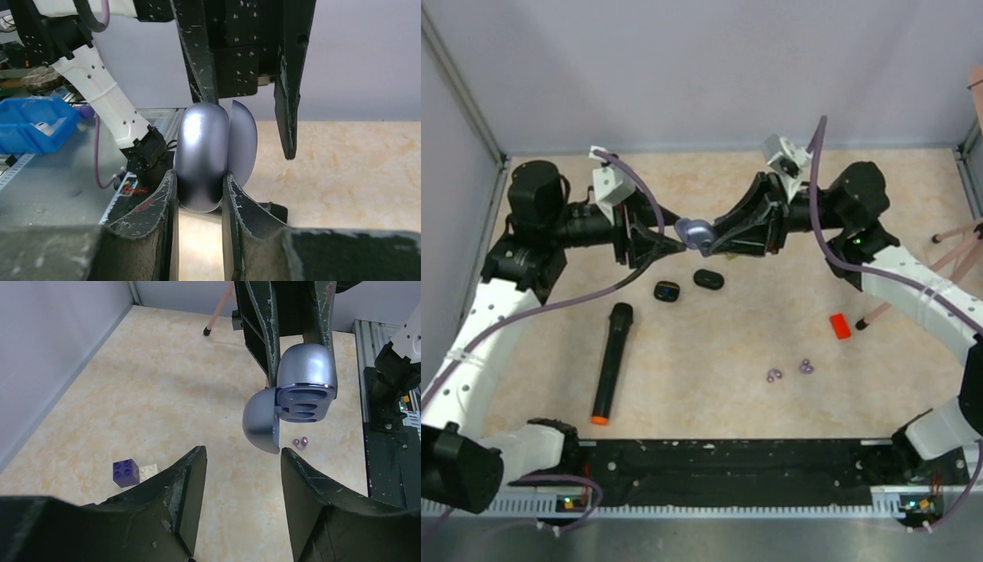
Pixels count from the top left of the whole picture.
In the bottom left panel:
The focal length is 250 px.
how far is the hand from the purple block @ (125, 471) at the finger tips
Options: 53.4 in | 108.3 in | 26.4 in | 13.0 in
13.0 in
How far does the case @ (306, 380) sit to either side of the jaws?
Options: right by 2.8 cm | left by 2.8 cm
right by 2.8 cm
